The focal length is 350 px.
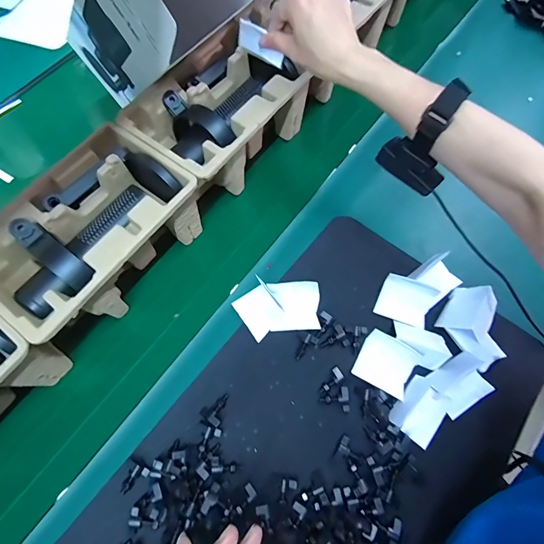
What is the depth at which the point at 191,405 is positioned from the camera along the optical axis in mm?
378

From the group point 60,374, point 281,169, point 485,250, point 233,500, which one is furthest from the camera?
point 281,169

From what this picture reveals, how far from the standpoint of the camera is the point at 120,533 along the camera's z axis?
339mm

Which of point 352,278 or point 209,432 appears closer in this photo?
point 209,432

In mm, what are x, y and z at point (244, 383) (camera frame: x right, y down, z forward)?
(-31, 126, 387)

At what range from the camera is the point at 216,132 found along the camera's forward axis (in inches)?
16.07

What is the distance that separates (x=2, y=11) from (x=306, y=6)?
64.6cm

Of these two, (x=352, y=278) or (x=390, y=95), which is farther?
(x=352, y=278)

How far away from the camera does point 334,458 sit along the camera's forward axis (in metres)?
0.355

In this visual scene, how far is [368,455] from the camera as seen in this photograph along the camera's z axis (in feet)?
1.163

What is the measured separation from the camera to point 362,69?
0.339 metres

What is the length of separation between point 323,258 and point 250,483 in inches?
10.52

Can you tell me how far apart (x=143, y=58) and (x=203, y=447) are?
0.430 m

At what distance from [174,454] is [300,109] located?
0.456m

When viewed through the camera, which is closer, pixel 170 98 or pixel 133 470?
pixel 133 470

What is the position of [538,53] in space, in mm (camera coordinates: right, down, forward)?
(441, -362, 571)

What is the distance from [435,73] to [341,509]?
64.7 cm

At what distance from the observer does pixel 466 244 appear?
44.4 cm

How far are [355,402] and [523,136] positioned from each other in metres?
0.297

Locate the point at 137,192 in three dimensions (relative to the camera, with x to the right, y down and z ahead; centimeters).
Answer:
(-15.6, -9.2, 40.0)

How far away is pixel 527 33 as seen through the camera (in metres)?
0.585

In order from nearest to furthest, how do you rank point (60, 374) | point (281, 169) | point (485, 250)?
1. point (60, 374)
2. point (485, 250)
3. point (281, 169)

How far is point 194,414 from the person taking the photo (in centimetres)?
37.7
